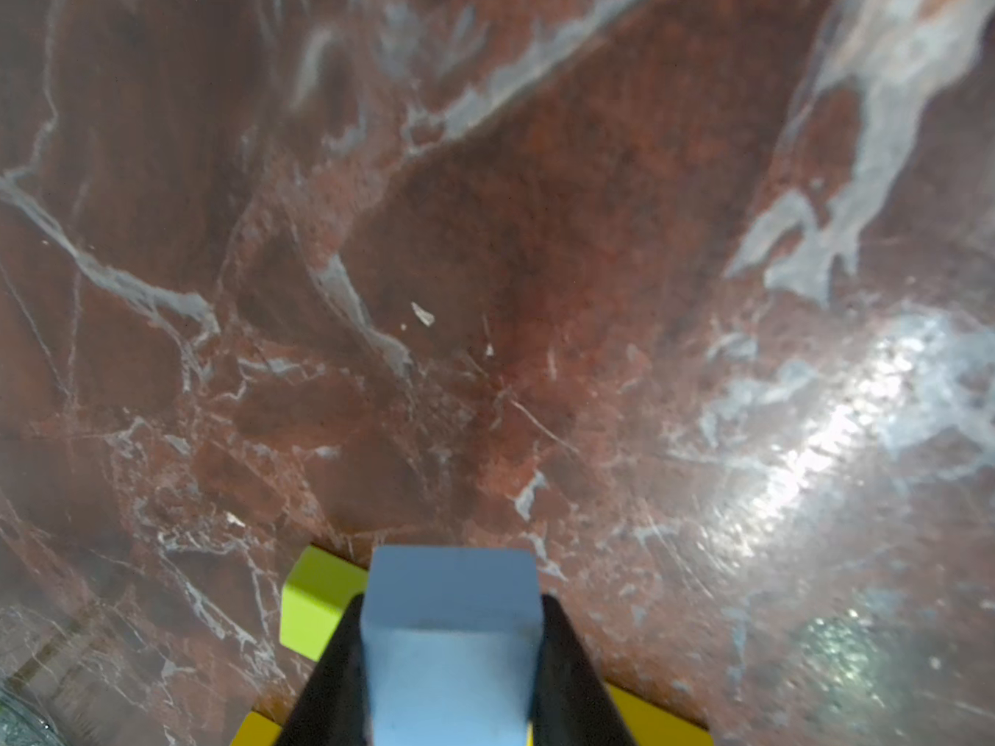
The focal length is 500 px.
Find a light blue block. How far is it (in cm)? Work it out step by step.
Position in the image: (453, 612)
Opposite edges: (365, 658), (537, 658)
Apparent size = 537 - 365 = 172 px
Actual size ≈ 2.7 cm
Depth = focal length · actual size / apparent size = 500 · 2.7 / 172 = 7.8 cm
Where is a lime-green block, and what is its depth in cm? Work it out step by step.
Position in the image: (326, 581)
Opposite edges: (293, 650), (339, 558)
Apparent size = √((339 - 293)² + (650 - 558)²) = 103 px
Actual size ≈ 3.2 cm
Depth = focal length · actual size / apparent size = 500 · 3.2 / 103 = 15.5 cm
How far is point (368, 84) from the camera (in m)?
0.089
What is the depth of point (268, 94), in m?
0.095
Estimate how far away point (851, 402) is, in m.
0.088
